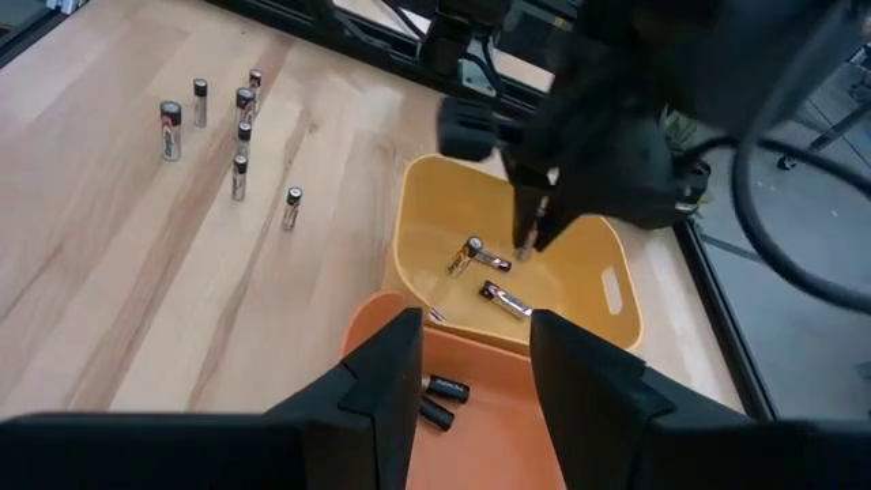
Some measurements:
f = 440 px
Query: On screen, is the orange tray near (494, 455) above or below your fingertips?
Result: Below.
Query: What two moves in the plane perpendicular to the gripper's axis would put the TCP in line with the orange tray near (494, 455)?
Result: Right: 2.9cm, down: 18.8cm.
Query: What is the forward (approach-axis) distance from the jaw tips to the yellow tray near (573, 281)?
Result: 28.3cm.
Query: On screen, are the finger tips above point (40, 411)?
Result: Yes.
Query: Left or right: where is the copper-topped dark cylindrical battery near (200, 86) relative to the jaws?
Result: Left.
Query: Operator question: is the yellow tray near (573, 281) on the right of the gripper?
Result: Yes.
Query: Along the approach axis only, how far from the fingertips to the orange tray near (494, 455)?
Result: 14.1cm.
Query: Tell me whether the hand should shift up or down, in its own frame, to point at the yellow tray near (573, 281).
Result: Down.
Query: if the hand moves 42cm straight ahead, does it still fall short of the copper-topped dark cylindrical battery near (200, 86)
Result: No.
